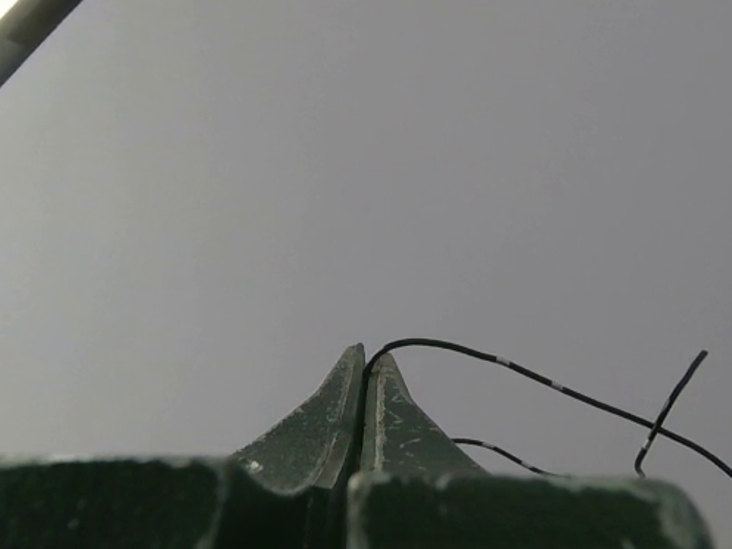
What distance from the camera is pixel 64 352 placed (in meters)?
0.602

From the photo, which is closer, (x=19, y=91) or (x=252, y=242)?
(x=252, y=242)

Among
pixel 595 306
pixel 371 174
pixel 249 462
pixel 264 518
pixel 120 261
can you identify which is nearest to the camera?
pixel 264 518

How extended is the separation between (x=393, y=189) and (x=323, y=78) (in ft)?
0.412

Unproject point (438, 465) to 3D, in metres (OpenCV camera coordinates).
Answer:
(0.010, 0.026, 0.077)

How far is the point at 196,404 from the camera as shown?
1.876ft

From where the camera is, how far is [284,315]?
0.557m

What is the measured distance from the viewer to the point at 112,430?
588 millimetres

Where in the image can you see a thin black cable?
(598,405)

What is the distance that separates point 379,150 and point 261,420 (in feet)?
0.920

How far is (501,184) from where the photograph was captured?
524 mm

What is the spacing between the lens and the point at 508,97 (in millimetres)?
524

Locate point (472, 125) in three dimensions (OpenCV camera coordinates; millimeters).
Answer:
(98, -136, 530)

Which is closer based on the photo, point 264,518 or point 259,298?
point 264,518

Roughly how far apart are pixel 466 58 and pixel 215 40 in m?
0.245

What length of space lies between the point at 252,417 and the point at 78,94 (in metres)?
0.374

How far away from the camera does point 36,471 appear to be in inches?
1.37

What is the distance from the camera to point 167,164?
583 mm
